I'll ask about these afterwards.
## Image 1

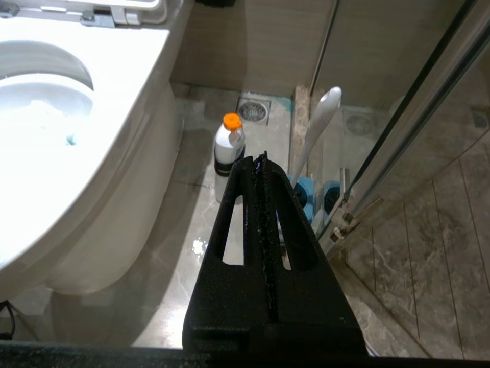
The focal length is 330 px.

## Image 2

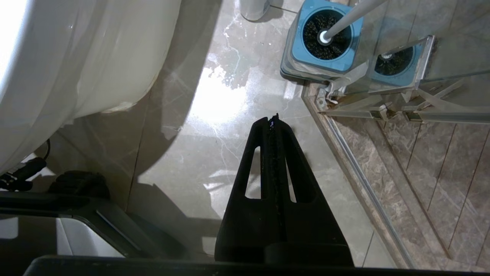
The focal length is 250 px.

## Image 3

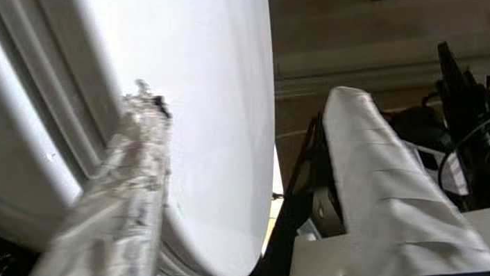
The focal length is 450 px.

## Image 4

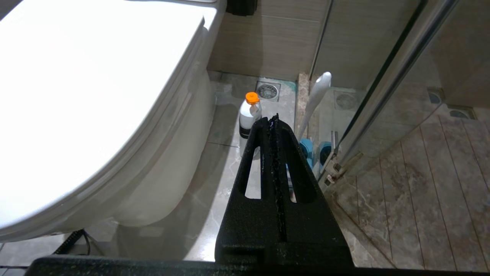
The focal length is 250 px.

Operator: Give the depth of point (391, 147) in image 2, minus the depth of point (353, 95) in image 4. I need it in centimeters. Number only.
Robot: 16.1
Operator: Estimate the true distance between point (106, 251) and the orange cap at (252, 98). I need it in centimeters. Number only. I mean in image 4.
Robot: 59.0
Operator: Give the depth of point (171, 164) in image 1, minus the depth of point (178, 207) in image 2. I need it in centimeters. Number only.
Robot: 25.4
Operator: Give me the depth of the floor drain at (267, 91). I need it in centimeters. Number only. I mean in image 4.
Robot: 99.3
